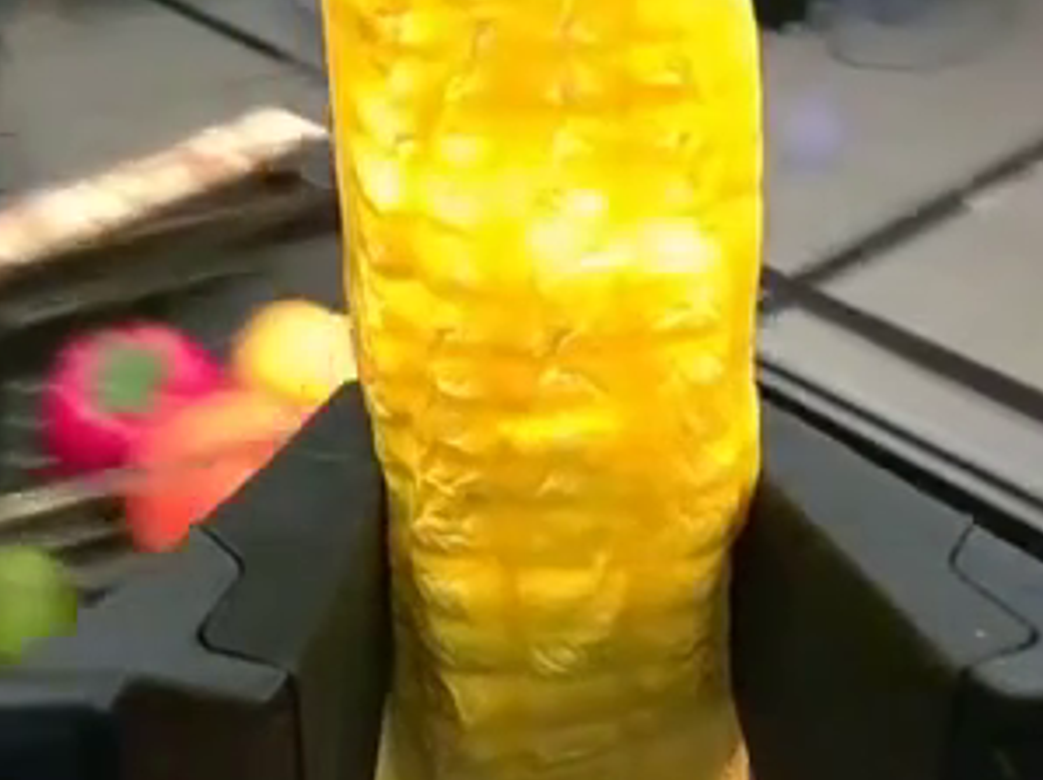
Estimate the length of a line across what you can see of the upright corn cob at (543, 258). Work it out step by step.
Physical size ≈ 3.0 cm
Edge pixels: (348, 258), (757, 258)
Size in the image = 757 − 348 = 409 px
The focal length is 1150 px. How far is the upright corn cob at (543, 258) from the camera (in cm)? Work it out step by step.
Depth = focal length × physical size ÷ size in the image = 1150 × 3.0 ÷ 409 = 8.4 cm
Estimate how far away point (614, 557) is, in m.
0.082
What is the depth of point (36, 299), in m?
0.597
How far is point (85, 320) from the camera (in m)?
0.587
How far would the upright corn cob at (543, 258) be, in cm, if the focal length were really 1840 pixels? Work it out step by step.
Depth = focal length × physical size ÷ size in the image = 1840 × 3.0 ÷ 409 = 13.5 cm
